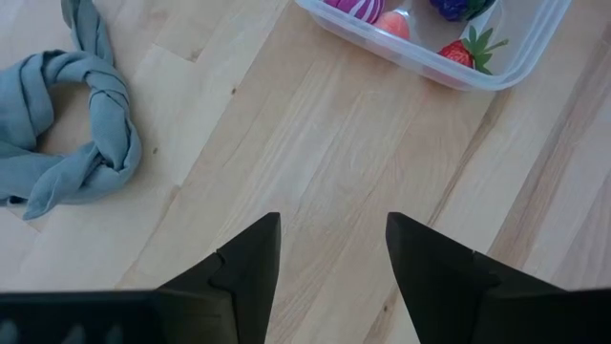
Distance from the fingertips to the small strawberry seen at <468, 52>: 17.9 cm.
Distance from the fingertips to the grey-blue cloth seen at <45, 181>: 22.4 cm.
